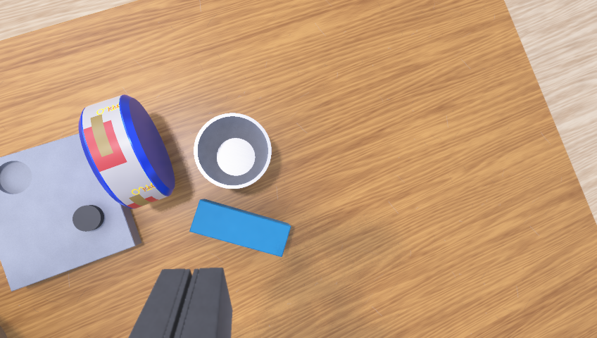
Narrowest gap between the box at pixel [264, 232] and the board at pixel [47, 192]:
4.8 centimeters
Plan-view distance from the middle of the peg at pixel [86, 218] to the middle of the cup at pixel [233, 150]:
13.1 centimeters
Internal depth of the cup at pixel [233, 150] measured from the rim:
4.9 centimeters
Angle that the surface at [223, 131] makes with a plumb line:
16 deg
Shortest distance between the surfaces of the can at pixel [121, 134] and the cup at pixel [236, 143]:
2.6 centimeters
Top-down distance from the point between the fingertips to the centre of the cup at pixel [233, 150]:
6.0 centimeters
